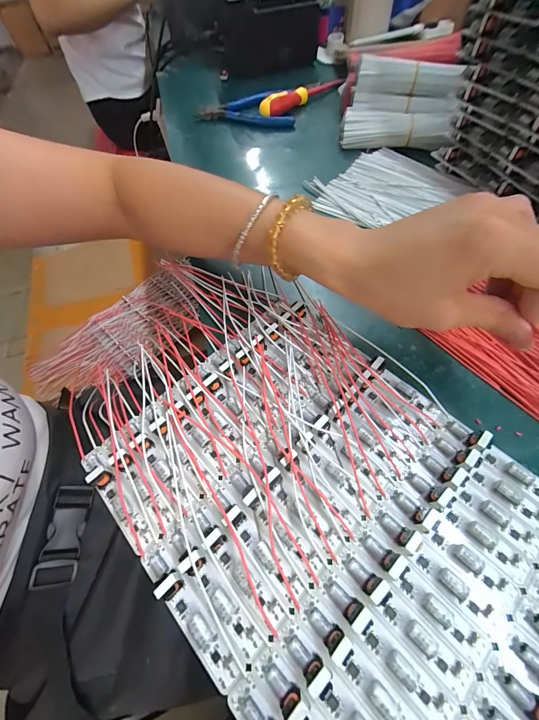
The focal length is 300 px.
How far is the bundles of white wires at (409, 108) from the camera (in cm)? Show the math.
Opposite edges: (343, 112), (456, 111)
Real size ≈ 12.8 cm
Apparent size = √((456 − 343)² + (112 − 111)²) = 113 px
Distance = focal length × real size / apparent size = 300 × 12.8 / 113 = 34.0 cm
